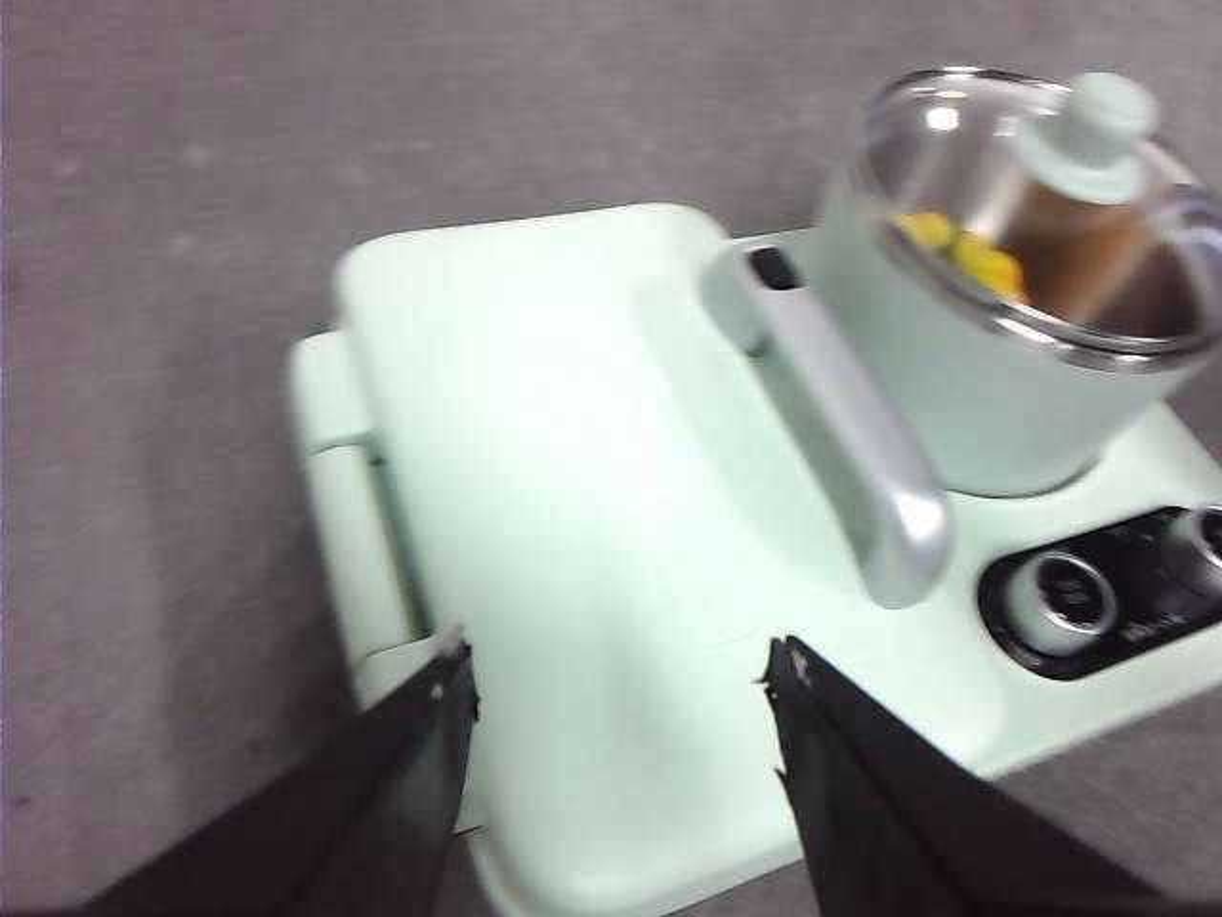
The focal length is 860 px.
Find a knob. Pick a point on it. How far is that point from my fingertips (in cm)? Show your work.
Where the fingertips would meet: at (632, 667), depth ~ 12.3 cm
Knob: at (1058, 600), depth ~ 31.2 cm
Ahead = object depth - fingertip depth = 31.2 - 12.3 = 18.9 cm
Right of the fingertips ~ 15.4 cm
Down from the fingertips ~ 2.1 cm
Total distance = sqrt(ahead**2 + right**2 + down**2) = sqrt(18.9**2 + 15.4**2 + 2.1**2) = 24.5 cm
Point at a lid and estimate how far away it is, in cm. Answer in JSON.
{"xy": [1083, 237], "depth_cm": 37.4}
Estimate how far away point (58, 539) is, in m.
0.339
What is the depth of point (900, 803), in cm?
7.8
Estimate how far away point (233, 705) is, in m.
0.315
